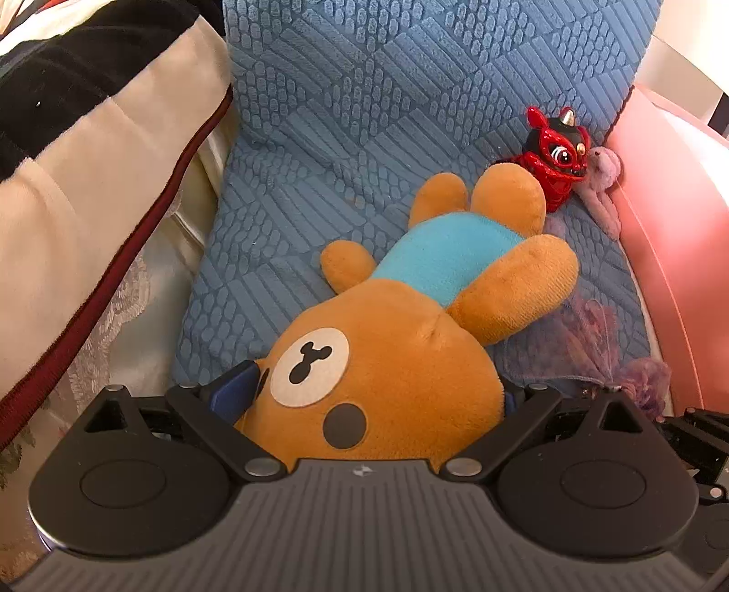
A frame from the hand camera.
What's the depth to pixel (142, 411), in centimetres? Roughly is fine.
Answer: Around 8 centimetres
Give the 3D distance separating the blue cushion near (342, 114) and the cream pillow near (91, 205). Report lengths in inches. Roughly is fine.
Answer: Around 8 inches
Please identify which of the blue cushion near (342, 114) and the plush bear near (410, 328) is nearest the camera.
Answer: The plush bear
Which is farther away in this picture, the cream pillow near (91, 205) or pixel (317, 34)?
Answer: Pixel (317, 34)
